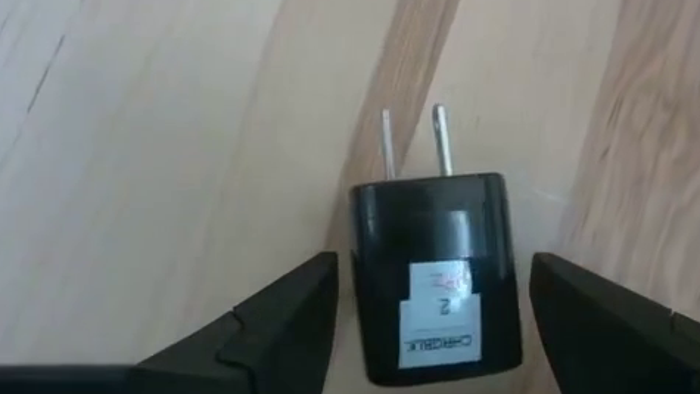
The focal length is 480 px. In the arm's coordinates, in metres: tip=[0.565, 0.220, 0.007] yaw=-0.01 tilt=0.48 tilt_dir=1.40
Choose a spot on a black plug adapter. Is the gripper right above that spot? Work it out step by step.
Black plug adapter: at (436, 278)
Going straight down, the gripper lands at: (437, 268)
Error right in the picture ~ -0.004 m
Error up in the picture ~ 0.000 m
Picture right, in the arm's axes = (cos(yaw), sin(yaw)) = (cos(-0.01), sin(-0.01)) = (1.000, -0.010)
Picture up, in the arm's axes = (-sin(yaw), cos(yaw)) = (0.010, 1.000)
Move = error right * picture right + error up * picture up = -0.004 * (1.000, -0.010) + 0.000 * (0.010, 1.000) = (-0.004, 0.000) m
Goal = tip + move = (0.565, 0.220) + (-0.004, 0.000) = (0.561, 0.220) m
Distance to move = sqrt((-0.004)**2 + 0.000**2) = 0.004 m
Lined up (within 0.02 m)? 0.004 < 0.02, so yes
